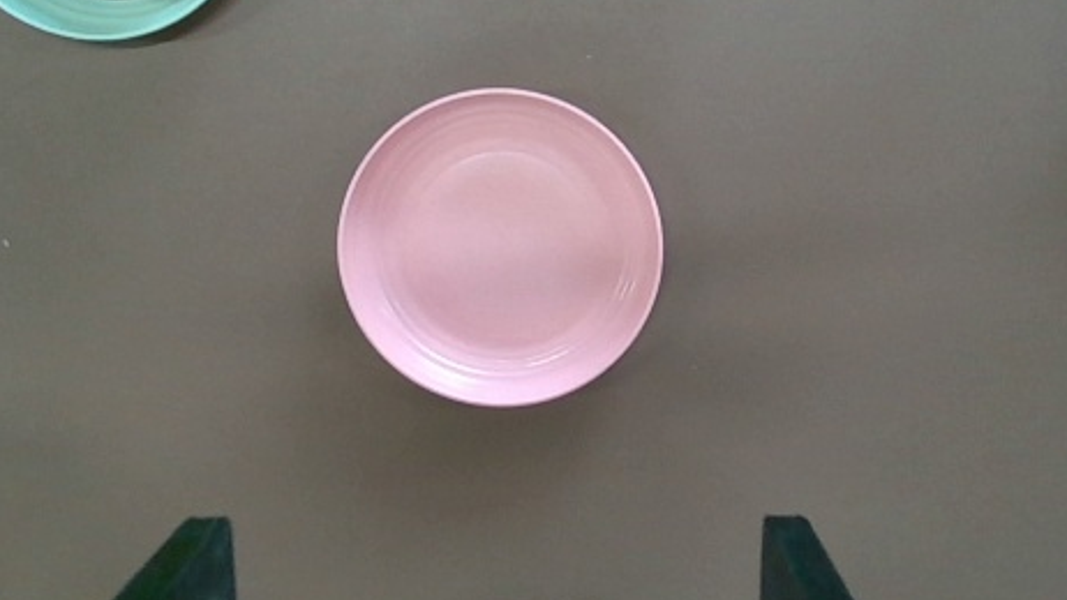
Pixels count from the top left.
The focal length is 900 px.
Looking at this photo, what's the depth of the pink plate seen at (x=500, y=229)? 22.3 inches.
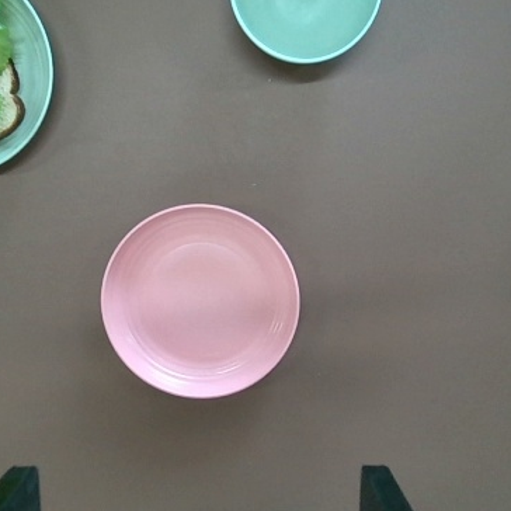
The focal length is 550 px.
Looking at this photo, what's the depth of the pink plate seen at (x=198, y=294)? 22.2 inches.
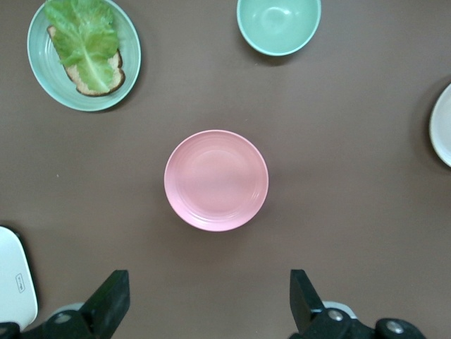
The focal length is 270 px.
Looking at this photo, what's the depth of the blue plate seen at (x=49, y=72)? 19.9 inches.
